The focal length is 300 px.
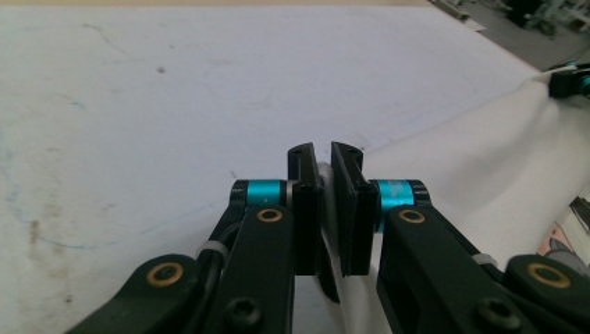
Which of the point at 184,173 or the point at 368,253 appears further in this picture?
the point at 184,173

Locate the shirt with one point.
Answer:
(472, 160)

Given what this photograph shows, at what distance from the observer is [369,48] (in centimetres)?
33.9

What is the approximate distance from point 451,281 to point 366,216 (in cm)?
3.2

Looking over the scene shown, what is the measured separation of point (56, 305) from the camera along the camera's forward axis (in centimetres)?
10.7

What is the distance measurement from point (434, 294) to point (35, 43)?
0.257 metres

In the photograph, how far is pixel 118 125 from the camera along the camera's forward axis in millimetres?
167

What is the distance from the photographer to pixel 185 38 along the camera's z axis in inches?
9.68

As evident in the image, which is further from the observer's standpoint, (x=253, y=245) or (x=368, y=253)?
(x=368, y=253)

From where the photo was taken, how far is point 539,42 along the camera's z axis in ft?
10.784

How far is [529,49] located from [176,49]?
12.671 ft

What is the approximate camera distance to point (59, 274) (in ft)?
0.370

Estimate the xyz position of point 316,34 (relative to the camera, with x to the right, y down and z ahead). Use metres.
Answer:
(0.023, -0.142, 0.322)

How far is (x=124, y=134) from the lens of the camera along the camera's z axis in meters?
0.165

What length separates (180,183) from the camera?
6.06 inches

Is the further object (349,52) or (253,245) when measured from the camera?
(349,52)

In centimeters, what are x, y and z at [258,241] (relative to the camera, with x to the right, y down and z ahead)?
(-0.8, 1.6, 6.4)

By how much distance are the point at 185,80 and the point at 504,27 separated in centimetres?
419.5
